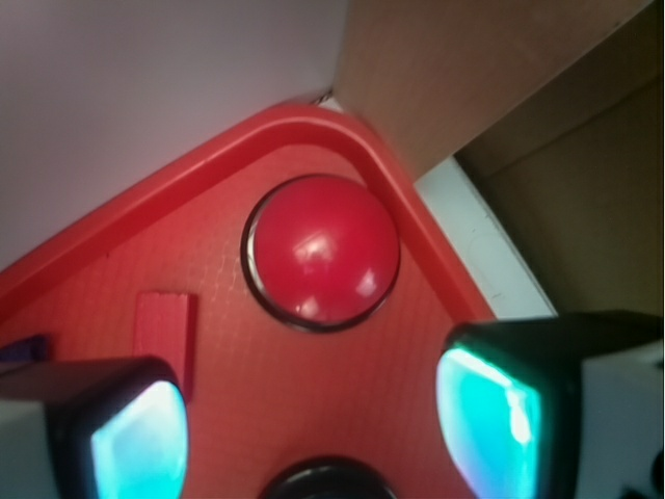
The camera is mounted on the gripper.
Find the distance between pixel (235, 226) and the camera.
~0.193 meters.
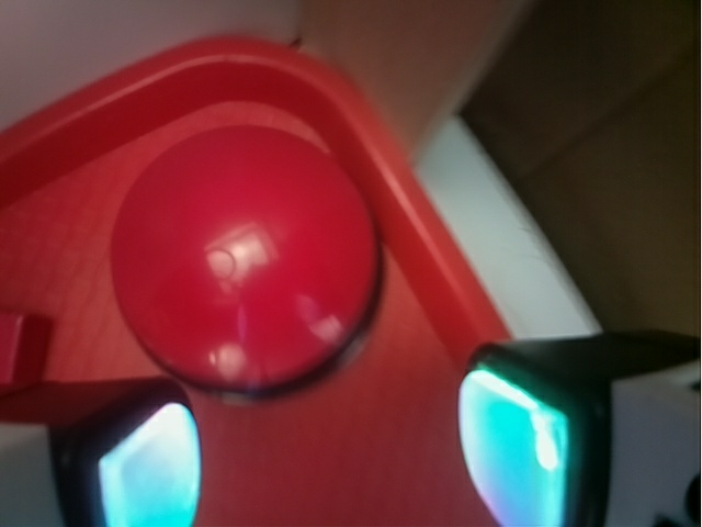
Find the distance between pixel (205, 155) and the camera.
~0.100 meters.
